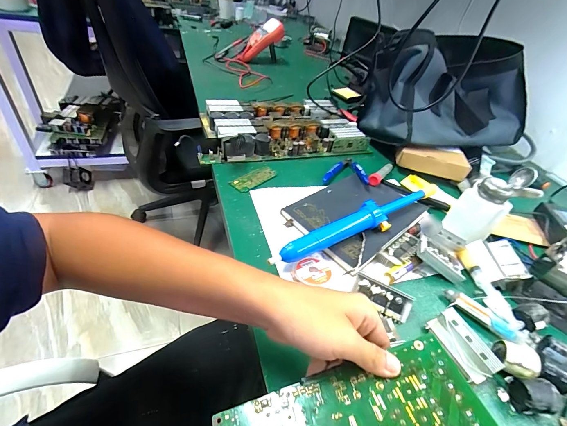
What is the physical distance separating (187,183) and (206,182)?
6.5cm

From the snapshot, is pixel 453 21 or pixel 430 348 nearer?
pixel 430 348

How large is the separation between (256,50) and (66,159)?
3.705 ft

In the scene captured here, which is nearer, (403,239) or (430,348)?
(430,348)

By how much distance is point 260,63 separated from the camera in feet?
3.341

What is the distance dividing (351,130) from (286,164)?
19.2cm

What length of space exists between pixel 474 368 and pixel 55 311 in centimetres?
125.5

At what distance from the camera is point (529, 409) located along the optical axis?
0.279m

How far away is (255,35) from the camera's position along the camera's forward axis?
3.303 ft

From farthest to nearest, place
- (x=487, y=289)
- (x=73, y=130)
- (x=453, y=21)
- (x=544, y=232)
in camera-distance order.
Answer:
(x=73, y=130) → (x=453, y=21) → (x=544, y=232) → (x=487, y=289)

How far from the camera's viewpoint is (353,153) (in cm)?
63.8

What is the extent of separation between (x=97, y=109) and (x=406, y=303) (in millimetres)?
1692

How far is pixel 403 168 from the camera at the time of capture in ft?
1.981

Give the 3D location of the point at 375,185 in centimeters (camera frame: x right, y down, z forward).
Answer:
(16.5, -4.9, 53.0)

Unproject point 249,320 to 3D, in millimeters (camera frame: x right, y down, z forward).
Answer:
(-29, 89, 244)

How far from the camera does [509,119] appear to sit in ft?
2.160

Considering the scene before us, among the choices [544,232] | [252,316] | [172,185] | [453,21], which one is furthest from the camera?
[172,185]

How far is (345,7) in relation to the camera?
1.489 meters

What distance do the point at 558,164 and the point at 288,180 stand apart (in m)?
0.698

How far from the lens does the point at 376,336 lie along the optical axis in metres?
0.253

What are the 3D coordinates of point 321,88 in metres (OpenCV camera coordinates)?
(0.118, -0.391, 0.920)

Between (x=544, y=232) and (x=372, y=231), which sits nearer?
(x=372, y=231)

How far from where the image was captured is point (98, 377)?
449 mm
